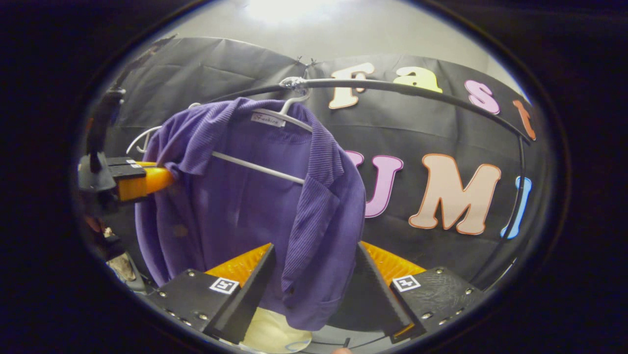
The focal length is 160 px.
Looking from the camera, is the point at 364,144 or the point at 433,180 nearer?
the point at 433,180

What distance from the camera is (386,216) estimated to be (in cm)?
56.7

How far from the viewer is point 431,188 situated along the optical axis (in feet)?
1.465

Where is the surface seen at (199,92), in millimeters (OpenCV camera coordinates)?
(-688, -595, 580)

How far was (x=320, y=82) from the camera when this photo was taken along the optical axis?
0.211 metres

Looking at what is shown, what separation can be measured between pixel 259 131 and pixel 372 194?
1.754ft

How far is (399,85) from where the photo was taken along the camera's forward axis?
169mm

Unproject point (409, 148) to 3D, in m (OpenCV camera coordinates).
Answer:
(0.365, -0.143, 0.511)

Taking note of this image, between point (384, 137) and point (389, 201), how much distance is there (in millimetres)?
296

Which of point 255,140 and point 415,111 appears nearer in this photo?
point 255,140

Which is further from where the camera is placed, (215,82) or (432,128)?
(215,82)

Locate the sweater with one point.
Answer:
(235,196)

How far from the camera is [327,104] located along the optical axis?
77.5 centimetres

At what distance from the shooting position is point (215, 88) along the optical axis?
1.963ft

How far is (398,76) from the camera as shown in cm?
52.1

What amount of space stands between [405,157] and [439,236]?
388 millimetres

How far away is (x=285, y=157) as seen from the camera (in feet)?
0.717

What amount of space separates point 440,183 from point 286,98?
94.5 cm
